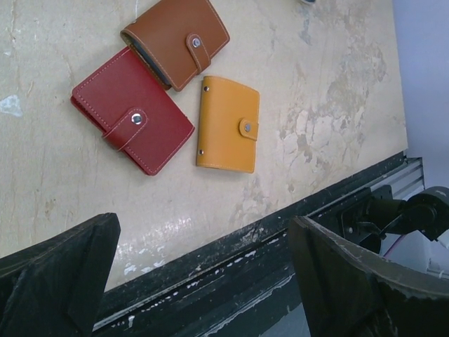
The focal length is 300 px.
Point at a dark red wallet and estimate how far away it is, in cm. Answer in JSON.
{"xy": [120, 97], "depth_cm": 27.2}
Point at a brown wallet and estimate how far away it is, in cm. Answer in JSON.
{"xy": [177, 34], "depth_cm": 31.0}
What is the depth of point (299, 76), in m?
0.47
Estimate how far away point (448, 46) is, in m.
0.66
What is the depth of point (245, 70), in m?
0.40
